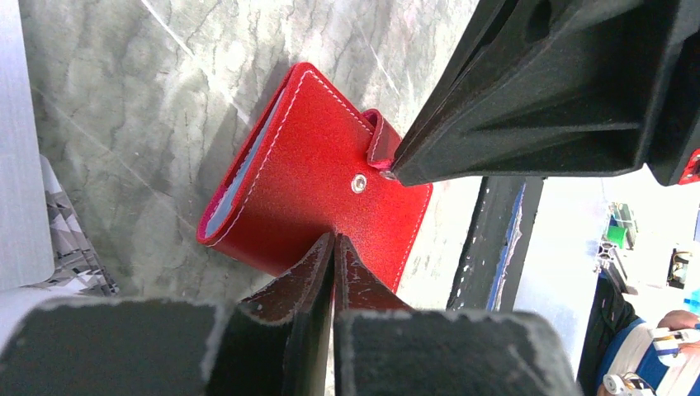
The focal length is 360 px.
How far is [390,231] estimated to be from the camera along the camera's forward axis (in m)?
0.174

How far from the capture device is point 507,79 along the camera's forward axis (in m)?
0.093

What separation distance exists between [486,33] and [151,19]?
0.099 m

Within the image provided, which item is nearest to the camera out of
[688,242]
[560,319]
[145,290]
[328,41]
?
[145,290]

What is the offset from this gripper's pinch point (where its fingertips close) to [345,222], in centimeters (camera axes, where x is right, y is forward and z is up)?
(0.5, 0.5, 0.8)

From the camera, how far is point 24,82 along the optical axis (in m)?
0.084

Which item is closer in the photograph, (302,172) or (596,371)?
(302,172)

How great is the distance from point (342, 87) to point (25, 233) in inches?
4.88

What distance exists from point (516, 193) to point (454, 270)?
0.109 metres

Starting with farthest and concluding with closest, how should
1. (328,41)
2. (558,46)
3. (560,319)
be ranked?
(560,319) → (328,41) → (558,46)

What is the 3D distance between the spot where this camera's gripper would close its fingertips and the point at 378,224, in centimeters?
2.8

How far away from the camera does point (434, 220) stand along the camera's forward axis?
0.764 ft

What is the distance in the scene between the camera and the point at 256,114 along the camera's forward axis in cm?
13.4

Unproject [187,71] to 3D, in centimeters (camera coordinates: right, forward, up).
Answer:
(-5.3, 11.5, 4.2)

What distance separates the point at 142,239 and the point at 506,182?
0.277m

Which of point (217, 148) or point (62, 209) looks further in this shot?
point (217, 148)

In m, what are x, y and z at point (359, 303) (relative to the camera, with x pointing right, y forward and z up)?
(0.002, 0.078, -0.023)

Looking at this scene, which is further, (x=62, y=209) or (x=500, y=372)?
(x=62, y=209)

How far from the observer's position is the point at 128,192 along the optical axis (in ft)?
0.354

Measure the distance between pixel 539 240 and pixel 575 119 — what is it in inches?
12.46

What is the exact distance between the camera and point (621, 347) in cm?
84.3

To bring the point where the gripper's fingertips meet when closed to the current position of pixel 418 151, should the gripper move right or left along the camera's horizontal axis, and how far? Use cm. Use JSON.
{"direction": "right", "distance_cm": 3.1}

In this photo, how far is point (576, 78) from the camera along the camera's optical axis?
0.100 meters

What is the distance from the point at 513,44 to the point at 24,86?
0.389 ft

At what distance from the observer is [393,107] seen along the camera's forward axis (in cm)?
18.9

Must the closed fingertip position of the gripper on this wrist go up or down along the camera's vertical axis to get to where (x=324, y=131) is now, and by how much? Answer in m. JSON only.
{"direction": "up", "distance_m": 0.044}

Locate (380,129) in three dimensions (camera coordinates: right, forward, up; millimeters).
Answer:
(14, 156, 31)
